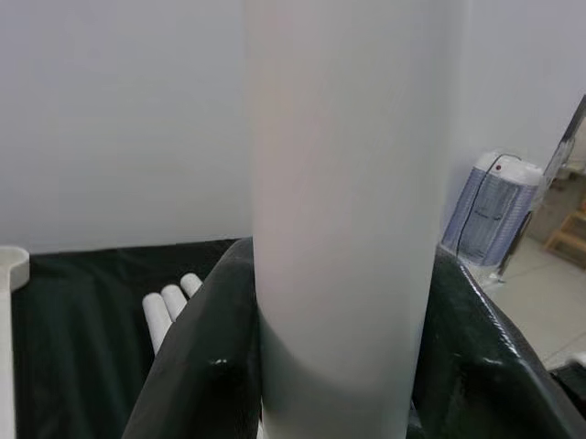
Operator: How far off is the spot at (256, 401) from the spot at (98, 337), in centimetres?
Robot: 39.3 centimetres.
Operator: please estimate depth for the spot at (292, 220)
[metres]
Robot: 0.058 metres.
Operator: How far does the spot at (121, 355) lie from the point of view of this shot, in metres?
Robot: 0.373 metres.
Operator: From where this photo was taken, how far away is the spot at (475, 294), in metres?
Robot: 0.065 metres.
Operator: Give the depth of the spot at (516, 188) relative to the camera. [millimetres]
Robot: 890 millimetres.
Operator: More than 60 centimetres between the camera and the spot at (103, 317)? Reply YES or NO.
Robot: NO.
